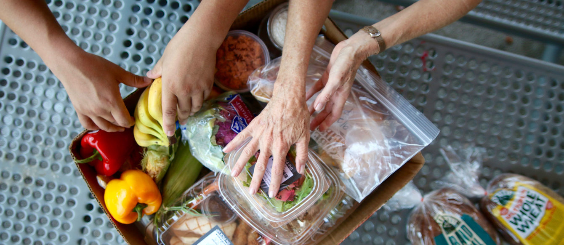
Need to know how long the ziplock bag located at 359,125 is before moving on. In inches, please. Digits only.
11
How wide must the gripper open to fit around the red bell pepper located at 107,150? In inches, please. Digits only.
3
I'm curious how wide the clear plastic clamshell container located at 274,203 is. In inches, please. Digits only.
7
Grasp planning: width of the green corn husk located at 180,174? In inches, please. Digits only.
2
